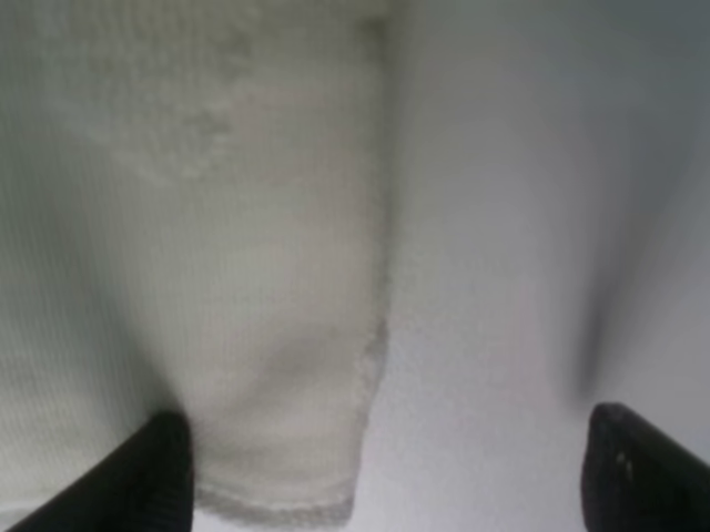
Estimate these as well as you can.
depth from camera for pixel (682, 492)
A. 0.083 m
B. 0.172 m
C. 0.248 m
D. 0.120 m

A

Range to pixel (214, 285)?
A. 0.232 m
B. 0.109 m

B

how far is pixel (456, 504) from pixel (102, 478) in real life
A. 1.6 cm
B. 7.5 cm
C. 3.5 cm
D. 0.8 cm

B

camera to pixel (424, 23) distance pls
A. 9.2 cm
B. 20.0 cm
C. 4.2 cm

A

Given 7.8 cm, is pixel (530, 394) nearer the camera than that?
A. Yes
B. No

B

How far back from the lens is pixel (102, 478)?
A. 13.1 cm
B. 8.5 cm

B

